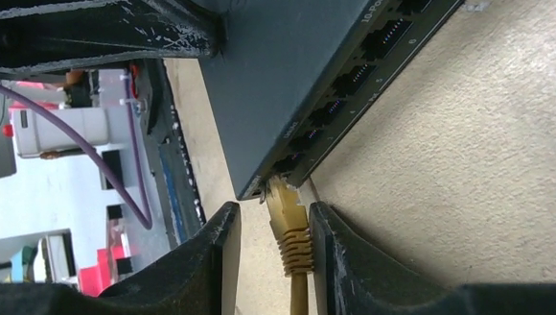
[request] Report the depth value at the spot at pixel (0, 251). Measure in centimetres.
[reply] 253.5
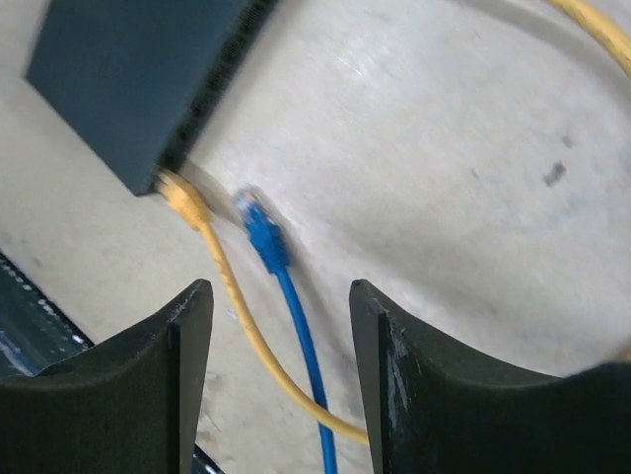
[request] Report the depth value at the spot at pixel (290, 232). Measure in centimetres.
[reply] 20.7
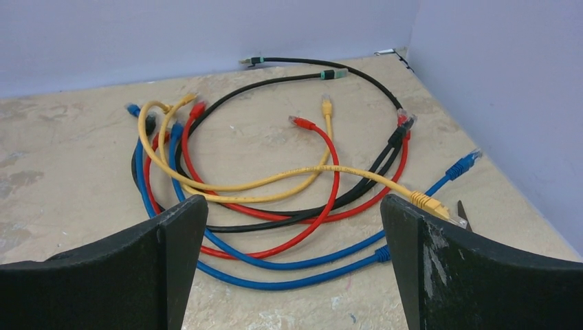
[request] Report the depth value at the spot at pixel (91, 17). Measure in centimetres.
[reply] 42.3
